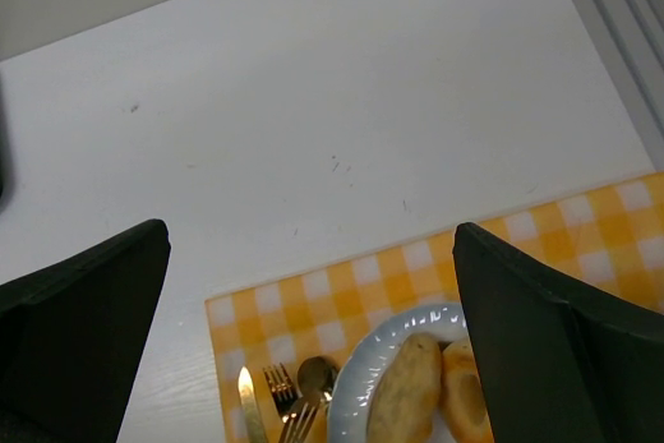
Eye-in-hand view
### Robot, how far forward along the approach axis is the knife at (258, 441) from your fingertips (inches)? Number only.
0.9

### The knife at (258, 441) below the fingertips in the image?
Yes

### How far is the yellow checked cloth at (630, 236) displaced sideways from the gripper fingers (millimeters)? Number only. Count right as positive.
+269

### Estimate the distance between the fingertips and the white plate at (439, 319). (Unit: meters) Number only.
0.318

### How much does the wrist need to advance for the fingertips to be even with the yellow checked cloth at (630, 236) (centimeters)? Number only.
15.5

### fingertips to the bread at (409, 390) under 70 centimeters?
Yes

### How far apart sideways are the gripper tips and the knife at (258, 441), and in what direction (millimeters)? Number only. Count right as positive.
-59

